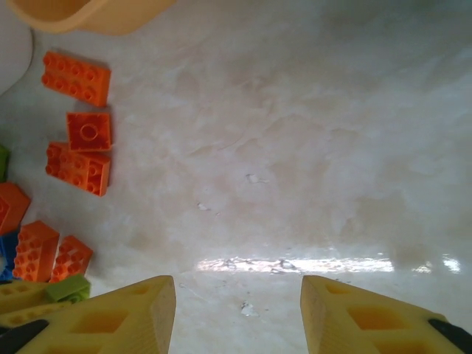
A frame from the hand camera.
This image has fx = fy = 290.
The orange lego at pixel (x=74, y=77) is approximately 30 mm in width.
